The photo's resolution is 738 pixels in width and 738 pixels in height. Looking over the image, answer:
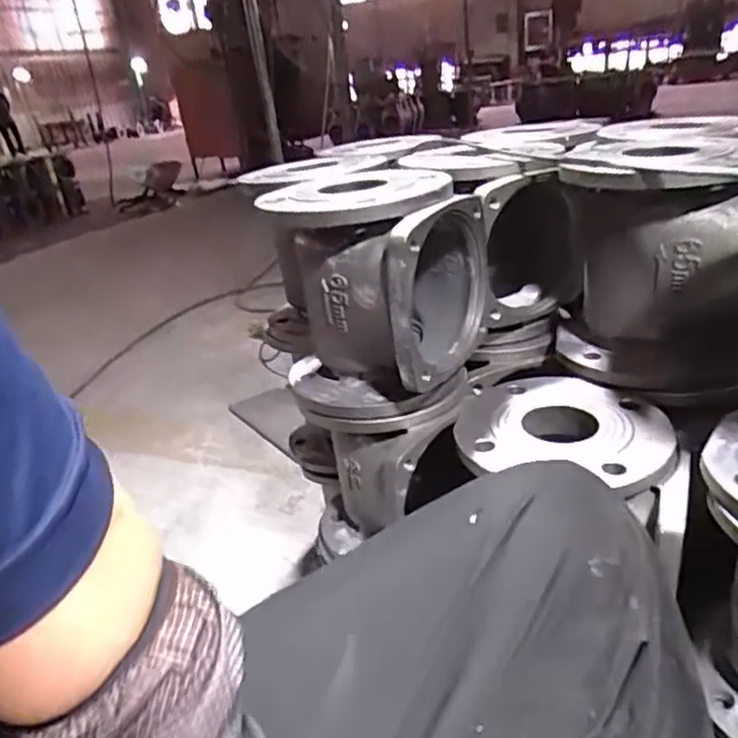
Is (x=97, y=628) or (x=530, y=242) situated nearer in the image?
(x=97, y=628)

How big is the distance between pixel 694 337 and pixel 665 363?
1.42 inches

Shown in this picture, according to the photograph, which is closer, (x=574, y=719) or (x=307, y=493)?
(x=574, y=719)

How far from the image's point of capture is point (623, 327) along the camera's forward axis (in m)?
0.591

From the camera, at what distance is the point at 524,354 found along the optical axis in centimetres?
68.4

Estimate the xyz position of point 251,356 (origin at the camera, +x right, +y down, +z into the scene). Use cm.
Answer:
(-32.1, -3.4, 169.1)

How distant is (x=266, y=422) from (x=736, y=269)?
108.8 centimetres

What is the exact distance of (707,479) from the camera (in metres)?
0.445

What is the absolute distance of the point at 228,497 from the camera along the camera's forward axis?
1159mm

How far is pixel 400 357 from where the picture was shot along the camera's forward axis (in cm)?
52.0

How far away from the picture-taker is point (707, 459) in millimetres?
448

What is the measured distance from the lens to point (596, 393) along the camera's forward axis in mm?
570

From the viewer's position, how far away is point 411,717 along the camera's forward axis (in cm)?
29.5

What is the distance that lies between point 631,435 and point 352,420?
24.3 cm

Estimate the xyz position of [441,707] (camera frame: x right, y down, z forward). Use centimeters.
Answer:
(3.5, 16.2, 29.7)

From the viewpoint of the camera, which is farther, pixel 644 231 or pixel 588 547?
pixel 644 231

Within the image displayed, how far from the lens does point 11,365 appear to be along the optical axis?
206mm

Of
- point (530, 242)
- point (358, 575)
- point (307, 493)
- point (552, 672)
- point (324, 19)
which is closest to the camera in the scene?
point (552, 672)

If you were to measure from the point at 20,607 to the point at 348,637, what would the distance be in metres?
0.177

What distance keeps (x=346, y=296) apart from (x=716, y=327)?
31.7cm

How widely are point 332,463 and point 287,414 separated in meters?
0.589

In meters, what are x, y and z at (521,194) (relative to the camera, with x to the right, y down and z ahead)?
(0.156, -0.178, 0.635)

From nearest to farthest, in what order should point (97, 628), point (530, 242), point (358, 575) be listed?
point (97, 628) < point (358, 575) < point (530, 242)
